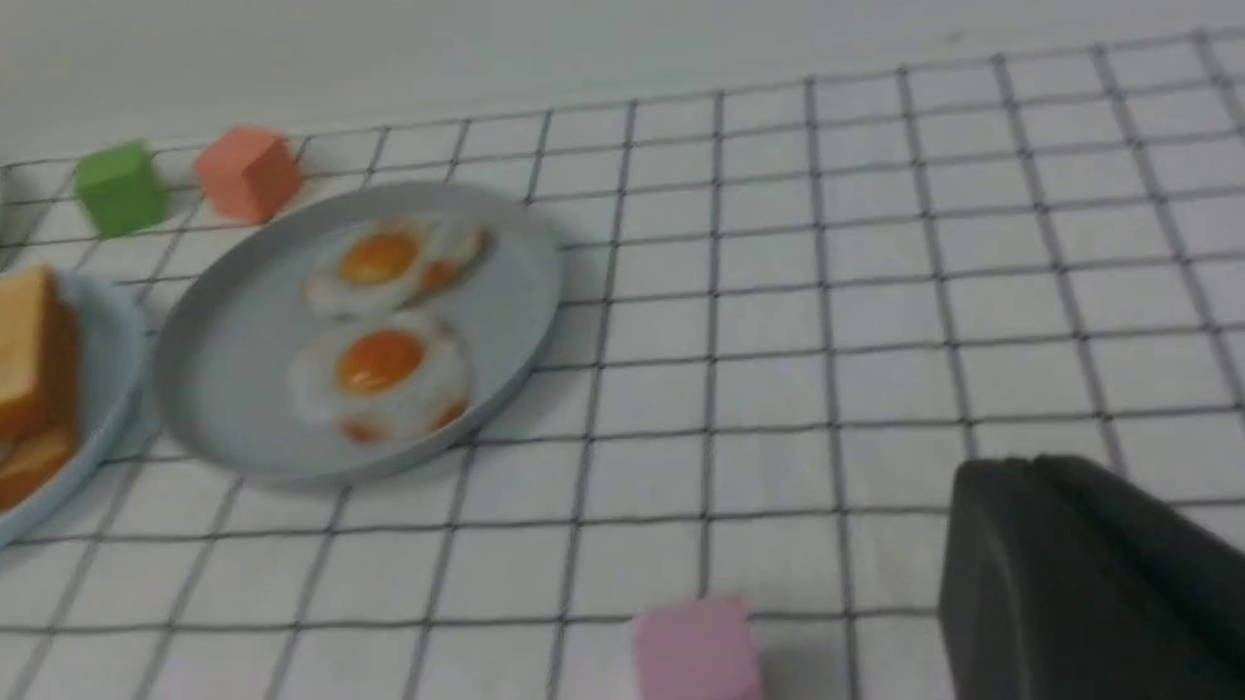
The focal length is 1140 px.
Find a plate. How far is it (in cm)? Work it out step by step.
Location: (242, 325)
Opposite edges: (160, 417), (559, 254)
Span in the image = sqrt((559 - 160)**2 + (417 - 254)**2) = 431 px
Physical span ~ 18.7 cm
Depth = focal length * physical span / span in the image = 1140 * 18.7 / 431 = 49.5 cm
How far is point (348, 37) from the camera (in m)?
0.643
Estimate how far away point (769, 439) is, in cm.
43.6
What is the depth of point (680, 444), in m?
0.443
